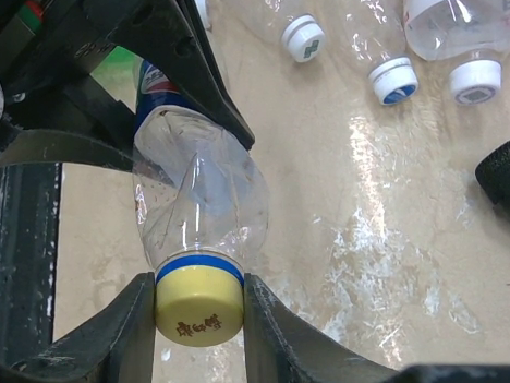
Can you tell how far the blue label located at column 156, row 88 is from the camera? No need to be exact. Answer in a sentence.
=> The blue label located at column 156, row 88 sits about 20 cm away.
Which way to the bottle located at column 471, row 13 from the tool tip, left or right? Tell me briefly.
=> Right, as far as I can tell.
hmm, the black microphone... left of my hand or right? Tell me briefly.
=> Right.
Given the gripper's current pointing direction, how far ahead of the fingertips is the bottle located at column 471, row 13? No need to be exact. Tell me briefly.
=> Approximately 22 cm.
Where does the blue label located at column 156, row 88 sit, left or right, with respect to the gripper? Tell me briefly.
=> Hmm, left.
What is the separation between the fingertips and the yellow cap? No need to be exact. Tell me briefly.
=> 2 cm.
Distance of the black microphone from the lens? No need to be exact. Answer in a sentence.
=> The depth is 27 cm.
